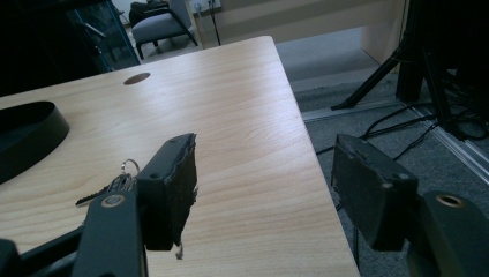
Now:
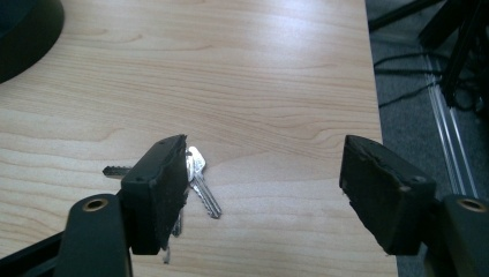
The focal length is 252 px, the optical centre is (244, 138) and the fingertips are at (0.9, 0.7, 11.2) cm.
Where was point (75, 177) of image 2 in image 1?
[54, 214]
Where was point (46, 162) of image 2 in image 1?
[33, 211]
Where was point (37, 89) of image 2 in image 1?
[40, 172]
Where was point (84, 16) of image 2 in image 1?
[82, 126]
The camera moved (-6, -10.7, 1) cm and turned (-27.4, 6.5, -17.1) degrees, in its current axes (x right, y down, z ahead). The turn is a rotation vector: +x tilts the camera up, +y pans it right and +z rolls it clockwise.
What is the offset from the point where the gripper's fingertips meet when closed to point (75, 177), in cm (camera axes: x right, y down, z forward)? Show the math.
Match in image 1: (54, 214)
Lens distortion: small
With the camera's turn undone = (54, 214) rotated by (27.4, -6.5, 17.1) degrees = (1, 22)
Parallax in y = 22 - 177 = -155 px
Pixels from centre = 22 - 138 = -116 px
Depth = (focal length · move down - pixels from centre · move ahead) / parallax = (252 · (-10.7) - (-116) · 1) / (-155) = (-2696.4 - (-116)) / (-155) = -2580.4 / (-155) = 16.6 cm
Right of the camera = (x - centre x) · depth / focal length = (75 - 244) · 16.6 / 252 = -11.1 cm
Down from the camera = (y - centre y) · depth / focal length = (177 - 138) · 16.6 / 252 = 2.6 cm
From the fingertips = (right, down, depth) - fingertips = (-11.1, 2.6, 16.6) - (0.9, 0.7, 11.2) = (-12.0, 1.9, 5.4) cm
Between the fingers? no
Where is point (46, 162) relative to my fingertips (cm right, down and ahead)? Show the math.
Match in image 1: (33, 211)
Lens distortion: small
With the camera's turn undone = (33, 211) rotated by (27.4, -6.5, 17.1) degrees = (-26, 10)
Parallax in y = 10 - 162 = -152 px
Pixels from centre = 10 - 138 = -128 px
Depth = (focal length · move down - pixels from centre · move ahead) / parallax = (252 · (-10.7) - (-128) · 1) / (-152) = (-2696.4 - (-128)) / (-152) = -2568.4 / (-152) = 16.9 cm
Right of the camera = (x - centre x) · depth / focal length = (46 - 244) · 16.9 / 252 = -13.3 cm
Down from the camera = (y - centre y) · depth / focal length = (162 - 138) · 16.9 / 252 = 1.6 cm
From the fingertips = (right, down, depth) - fingertips = (-13.3, 1.6, 16.9) - (0.9, 0.7, 11.2) = (-14.2, 0.9, 5.7) cm
Between the fingers? no
